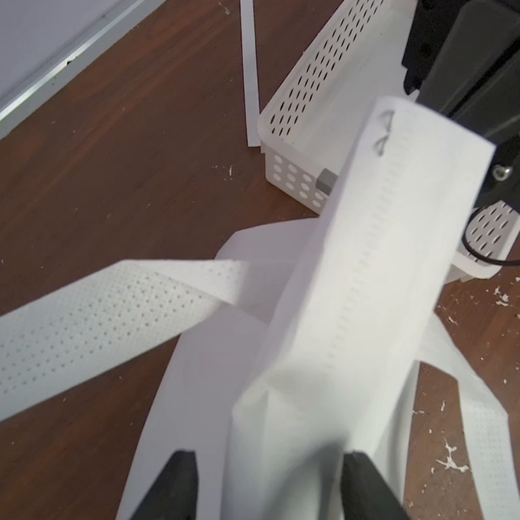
the white perforated basket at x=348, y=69 ahead of fingertips along the approach axis = 14.8 inches.
Up/down to aim the jaws at the white tape strip at x=252, y=97 (camera frame) = Up.
lateral correction for the white perforated basket = 3.6 inches right.
the white tape strip at x=252, y=97 side relative to gripper (left/right) = Left.
